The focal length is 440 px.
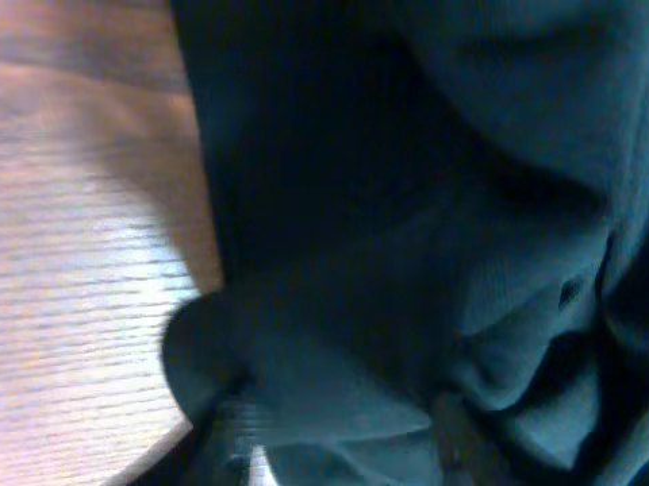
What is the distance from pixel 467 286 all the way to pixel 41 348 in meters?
0.12

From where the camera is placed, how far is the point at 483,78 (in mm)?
104

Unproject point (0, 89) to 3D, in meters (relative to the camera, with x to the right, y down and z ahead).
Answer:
(-0.070, -0.033, 0.098)

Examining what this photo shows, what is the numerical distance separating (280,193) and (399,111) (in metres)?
0.04

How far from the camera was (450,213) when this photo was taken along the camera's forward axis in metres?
0.12

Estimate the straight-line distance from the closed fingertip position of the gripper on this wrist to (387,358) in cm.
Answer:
3.4

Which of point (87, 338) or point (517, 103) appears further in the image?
point (87, 338)

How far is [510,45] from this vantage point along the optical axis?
0.10 meters

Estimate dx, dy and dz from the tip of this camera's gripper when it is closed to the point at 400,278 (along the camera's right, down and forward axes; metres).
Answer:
(0.018, -0.024, 0.028)

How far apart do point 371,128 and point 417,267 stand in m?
0.04

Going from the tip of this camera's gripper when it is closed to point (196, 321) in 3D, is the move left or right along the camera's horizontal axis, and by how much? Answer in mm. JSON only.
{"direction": "left", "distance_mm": 40}

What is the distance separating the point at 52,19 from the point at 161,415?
0.11 metres

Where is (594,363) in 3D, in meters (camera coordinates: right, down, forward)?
(0.093, 0.042, 0.146)

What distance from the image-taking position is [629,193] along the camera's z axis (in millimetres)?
124

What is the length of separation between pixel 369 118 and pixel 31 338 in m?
0.11

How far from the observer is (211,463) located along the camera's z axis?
0.204ft

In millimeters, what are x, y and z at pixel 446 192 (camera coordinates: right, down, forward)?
(33, -14, 117)

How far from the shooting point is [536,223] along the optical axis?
0.386 feet

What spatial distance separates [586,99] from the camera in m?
0.11

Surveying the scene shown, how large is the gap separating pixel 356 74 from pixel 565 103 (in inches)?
2.13

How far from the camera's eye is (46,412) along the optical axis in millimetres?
137

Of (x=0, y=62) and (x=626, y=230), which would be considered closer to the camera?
(x=0, y=62)

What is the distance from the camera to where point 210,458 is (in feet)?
0.20

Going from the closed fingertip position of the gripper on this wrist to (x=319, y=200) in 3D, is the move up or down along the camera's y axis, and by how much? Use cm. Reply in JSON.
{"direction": "up", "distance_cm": 4.5}
